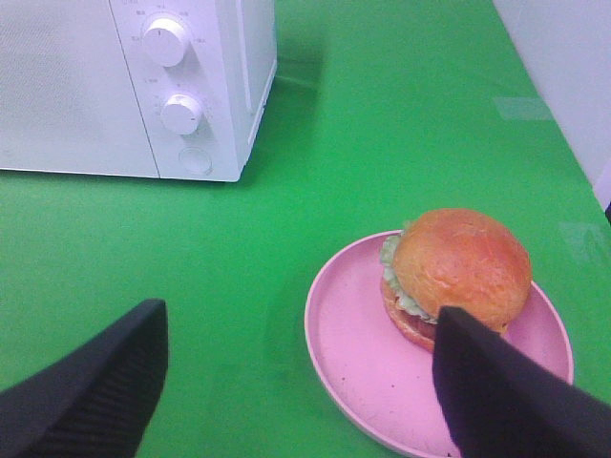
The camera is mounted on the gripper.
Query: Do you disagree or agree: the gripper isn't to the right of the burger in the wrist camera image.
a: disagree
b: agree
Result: b
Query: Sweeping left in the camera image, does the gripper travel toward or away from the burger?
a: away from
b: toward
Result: a
